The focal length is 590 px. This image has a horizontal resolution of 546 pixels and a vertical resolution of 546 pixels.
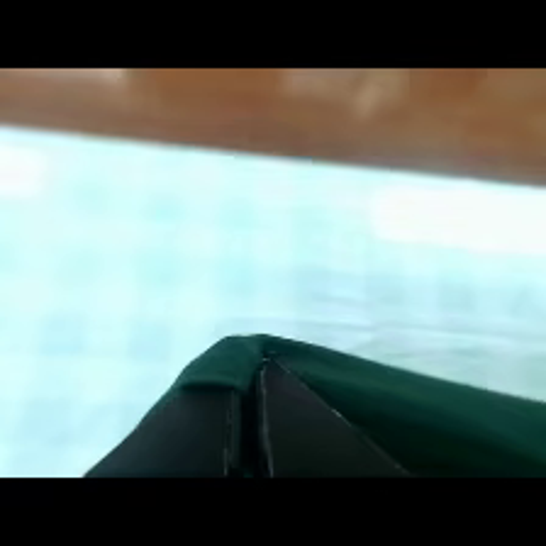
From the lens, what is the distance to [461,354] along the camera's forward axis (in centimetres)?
55.9

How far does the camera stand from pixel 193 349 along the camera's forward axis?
528 mm

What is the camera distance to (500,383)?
1.804 ft

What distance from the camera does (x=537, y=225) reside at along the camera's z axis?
0.64 metres

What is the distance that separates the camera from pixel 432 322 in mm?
569

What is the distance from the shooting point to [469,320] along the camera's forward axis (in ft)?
1.89

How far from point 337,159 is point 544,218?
0.24m

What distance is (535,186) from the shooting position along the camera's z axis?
671 millimetres

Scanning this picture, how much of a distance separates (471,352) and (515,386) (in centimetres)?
5.0

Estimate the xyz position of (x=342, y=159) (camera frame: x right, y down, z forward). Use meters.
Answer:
(0.098, -0.137, 0.652)

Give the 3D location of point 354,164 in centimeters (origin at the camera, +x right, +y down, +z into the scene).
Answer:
(11.1, -13.1, 65.1)

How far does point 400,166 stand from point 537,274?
0.18 meters

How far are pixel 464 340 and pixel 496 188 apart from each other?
0.656 ft

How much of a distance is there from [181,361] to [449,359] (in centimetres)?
25.2

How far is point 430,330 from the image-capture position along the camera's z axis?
1.855 ft

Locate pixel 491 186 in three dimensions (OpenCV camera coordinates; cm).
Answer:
(26.8, -10.9, 66.2)

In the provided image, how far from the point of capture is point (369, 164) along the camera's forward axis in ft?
2.15
